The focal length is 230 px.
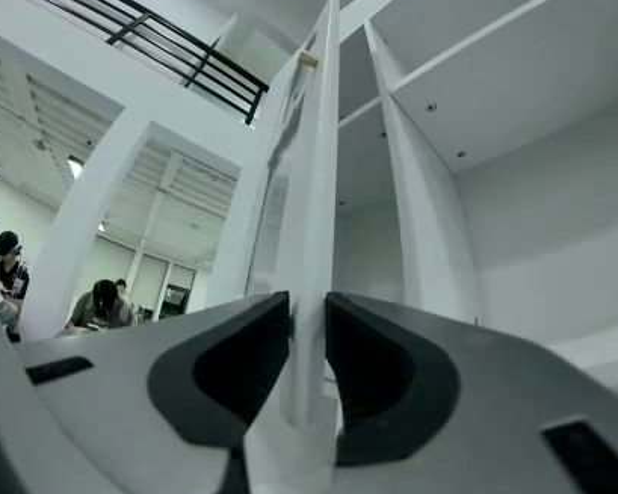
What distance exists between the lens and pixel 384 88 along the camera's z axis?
0.244 metres

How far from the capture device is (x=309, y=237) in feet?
0.430

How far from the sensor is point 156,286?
247.23 inches

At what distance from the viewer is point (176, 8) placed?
1.818 meters

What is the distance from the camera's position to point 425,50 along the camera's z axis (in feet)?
1.225

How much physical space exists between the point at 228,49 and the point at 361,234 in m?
4.105

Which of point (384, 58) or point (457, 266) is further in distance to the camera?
point (384, 58)

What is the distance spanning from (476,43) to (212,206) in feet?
10.505

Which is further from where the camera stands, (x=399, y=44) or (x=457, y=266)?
(x=399, y=44)

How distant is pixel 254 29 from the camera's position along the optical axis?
2564 millimetres

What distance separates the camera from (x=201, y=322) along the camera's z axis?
8.4cm

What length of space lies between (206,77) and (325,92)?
8.799 ft

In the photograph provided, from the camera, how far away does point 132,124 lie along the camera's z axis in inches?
47.01

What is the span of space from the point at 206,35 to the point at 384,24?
3.471 m

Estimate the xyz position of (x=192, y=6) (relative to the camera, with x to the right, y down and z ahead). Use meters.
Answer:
(-1.816, -3.491, 1.988)

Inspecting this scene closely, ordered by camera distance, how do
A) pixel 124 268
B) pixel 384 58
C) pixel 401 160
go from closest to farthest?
pixel 401 160 → pixel 384 58 → pixel 124 268

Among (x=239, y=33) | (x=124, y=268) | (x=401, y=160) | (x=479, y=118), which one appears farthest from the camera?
(x=124, y=268)

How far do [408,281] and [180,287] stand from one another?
25.559 ft

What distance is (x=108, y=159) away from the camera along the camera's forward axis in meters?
1.093

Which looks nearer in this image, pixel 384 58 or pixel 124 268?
pixel 384 58

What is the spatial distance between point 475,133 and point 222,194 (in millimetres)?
2755

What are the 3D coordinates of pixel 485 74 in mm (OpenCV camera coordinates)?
(223, -195, 186)

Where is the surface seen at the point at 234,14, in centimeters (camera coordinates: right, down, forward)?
(-120.6, -358.8, 231.6)
